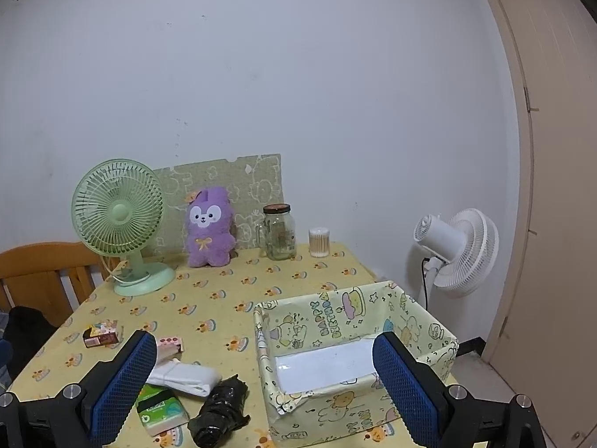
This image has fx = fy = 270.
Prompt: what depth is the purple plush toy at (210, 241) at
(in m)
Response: About 0.721 m.

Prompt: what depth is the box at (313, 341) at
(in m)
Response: About 0.367 m.

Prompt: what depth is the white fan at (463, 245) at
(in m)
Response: About 0.660 m.

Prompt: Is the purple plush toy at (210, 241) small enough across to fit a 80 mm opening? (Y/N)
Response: N.

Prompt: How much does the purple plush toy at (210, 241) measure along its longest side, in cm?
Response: About 22.5 cm.

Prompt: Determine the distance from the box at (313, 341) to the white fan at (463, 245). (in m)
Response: About 0.627 m.

